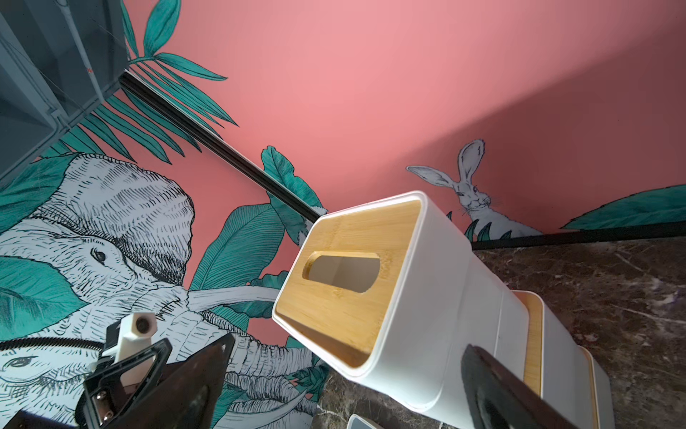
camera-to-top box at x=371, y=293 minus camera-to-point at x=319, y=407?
Estimated -61.4 cm.
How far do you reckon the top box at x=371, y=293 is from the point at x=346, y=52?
Just about 39.3 cm.
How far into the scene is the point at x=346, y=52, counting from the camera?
It's 40.4 cm away.
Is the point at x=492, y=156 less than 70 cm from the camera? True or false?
true
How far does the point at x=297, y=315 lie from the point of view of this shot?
The point at x=297, y=315 sits about 21.9 cm away.
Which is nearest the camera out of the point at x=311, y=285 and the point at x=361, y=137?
The point at x=311, y=285 is nearer the lens.
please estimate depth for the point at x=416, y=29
It's about 33.5 cm away.
